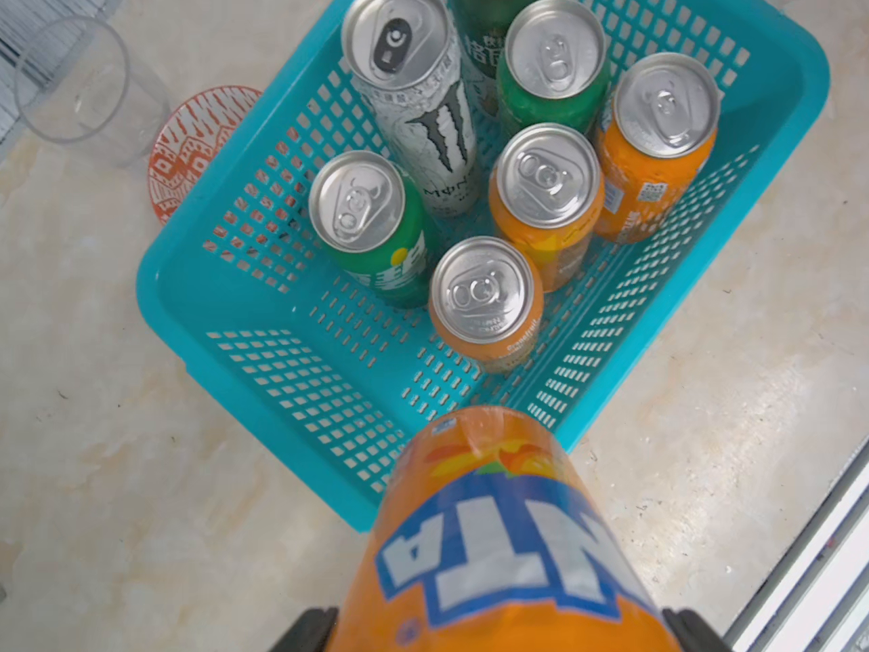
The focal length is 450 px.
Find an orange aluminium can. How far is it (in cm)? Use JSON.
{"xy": [499, 629], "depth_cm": 6.0}
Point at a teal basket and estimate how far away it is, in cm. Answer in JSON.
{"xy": [332, 371], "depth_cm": 34.0}
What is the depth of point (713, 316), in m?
0.341
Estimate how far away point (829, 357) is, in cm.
33.4
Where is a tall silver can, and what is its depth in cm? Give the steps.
Pixel: (399, 32)
Edge pixels: (372, 109), (463, 86)
Size in the image = √((463 - 372)² + (109 - 86)²) = 94 px
True size ≈ 4.9 cm
Depth = focal length · true size / size in the image = 450 · 4.9 / 94 = 23.5 cm
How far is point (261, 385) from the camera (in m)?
0.273
